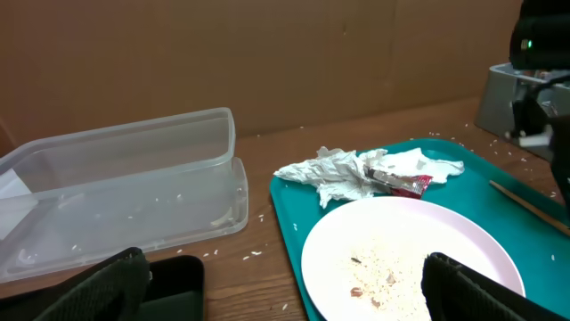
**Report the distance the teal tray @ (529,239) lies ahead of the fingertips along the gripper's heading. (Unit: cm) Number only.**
16.0

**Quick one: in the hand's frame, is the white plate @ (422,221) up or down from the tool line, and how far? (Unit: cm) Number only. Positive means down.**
+12.7

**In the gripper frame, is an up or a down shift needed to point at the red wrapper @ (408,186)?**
down

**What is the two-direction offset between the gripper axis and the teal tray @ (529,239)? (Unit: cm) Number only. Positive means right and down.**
(+25.2, +13.0)

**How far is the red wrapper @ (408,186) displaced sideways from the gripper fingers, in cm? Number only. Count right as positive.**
+14.5

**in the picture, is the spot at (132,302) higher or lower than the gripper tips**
lower

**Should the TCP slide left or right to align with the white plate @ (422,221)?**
right

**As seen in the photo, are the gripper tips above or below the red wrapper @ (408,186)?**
below

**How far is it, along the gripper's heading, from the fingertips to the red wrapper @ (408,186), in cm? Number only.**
22.3

